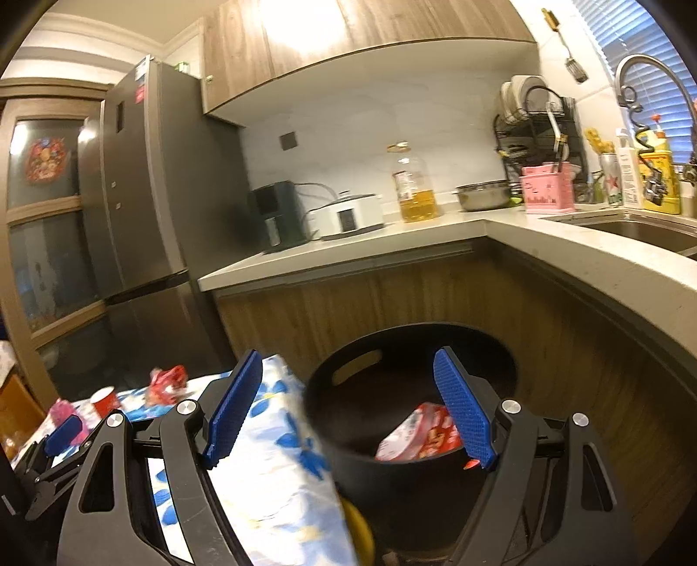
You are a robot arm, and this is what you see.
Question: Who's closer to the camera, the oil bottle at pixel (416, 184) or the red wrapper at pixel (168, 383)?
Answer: That's the red wrapper.

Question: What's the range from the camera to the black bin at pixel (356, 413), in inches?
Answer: Depth: 13.3 inches.

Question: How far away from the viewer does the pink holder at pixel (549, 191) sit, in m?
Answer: About 0.515 metres.

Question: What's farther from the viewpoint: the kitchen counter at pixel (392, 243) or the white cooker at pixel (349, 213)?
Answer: The white cooker is further away.

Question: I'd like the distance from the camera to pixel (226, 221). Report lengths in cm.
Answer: Around 109.6 centimetres.

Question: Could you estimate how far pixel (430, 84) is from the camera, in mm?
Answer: Around 1012 millimetres.

